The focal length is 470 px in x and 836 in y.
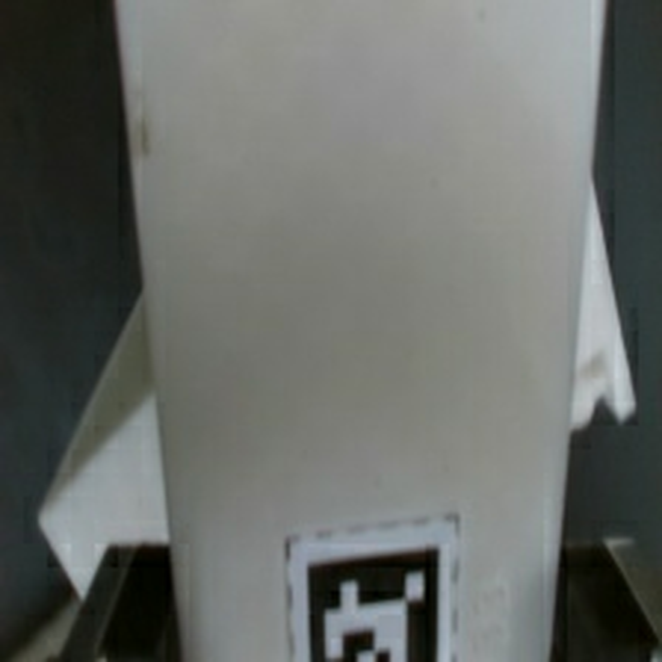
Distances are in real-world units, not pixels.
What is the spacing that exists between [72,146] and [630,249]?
0.28 meters

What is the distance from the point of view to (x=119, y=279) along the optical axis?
0.747 feet

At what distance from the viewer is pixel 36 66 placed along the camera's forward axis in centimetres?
20.6

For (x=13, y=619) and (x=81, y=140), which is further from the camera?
(x=13, y=619)

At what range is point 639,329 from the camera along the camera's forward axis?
9.95 inches

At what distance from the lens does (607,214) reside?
238mm

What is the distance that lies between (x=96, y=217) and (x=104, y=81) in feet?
0.12

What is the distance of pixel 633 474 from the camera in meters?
0.27

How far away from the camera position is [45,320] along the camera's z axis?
0.23 metres

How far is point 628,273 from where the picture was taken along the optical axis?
24.5 cm

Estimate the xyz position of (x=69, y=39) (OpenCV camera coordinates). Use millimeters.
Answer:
(-116, -70, 204)

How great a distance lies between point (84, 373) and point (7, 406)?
0.04 metres

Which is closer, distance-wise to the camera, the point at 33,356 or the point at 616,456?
the point at 33,356

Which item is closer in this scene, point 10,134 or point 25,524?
point 10,134

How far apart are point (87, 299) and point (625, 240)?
0.27 metres

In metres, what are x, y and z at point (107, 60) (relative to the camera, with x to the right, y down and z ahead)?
(-0.101, -0.066, 0.207)

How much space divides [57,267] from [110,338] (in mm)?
30

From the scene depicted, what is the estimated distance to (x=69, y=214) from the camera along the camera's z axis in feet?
0.72

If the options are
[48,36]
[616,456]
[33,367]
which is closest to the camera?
[48,36]

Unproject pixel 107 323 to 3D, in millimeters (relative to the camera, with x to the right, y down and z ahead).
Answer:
(-113, -1, 232)

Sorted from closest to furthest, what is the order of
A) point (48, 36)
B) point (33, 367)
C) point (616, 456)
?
point (48, 36) < point (33, 367) < point (616, 456)

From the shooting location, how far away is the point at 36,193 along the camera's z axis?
0.710ft

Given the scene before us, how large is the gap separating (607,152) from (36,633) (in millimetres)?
339
